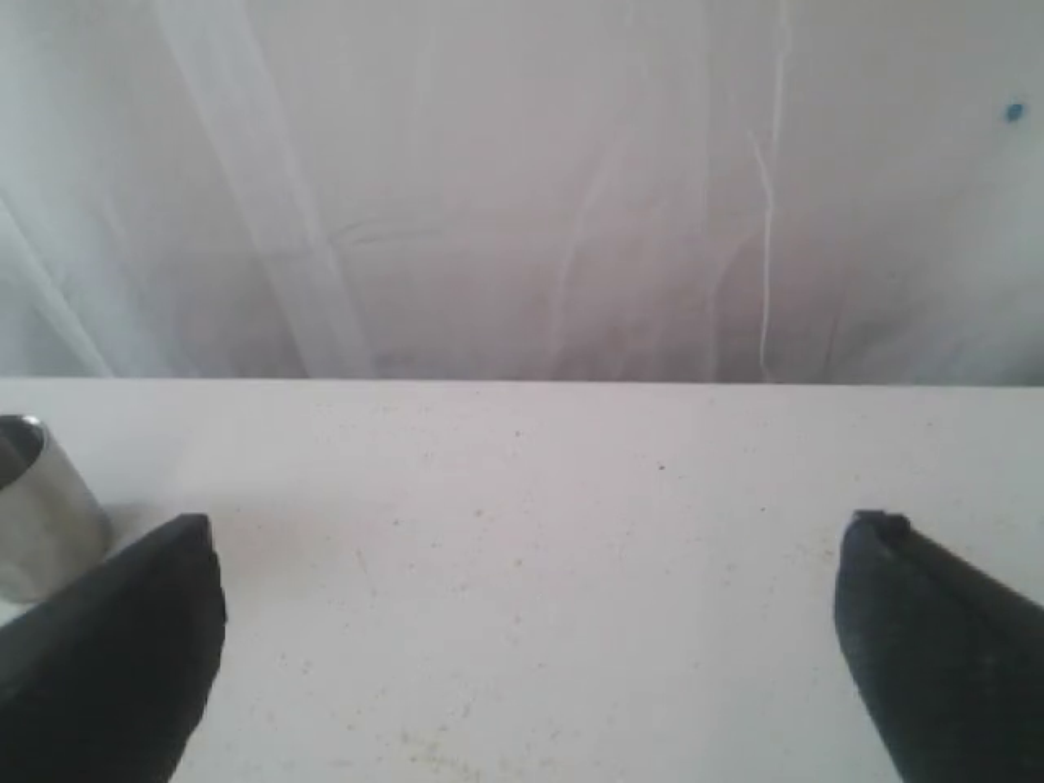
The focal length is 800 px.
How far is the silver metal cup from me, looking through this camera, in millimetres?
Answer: 434 mm
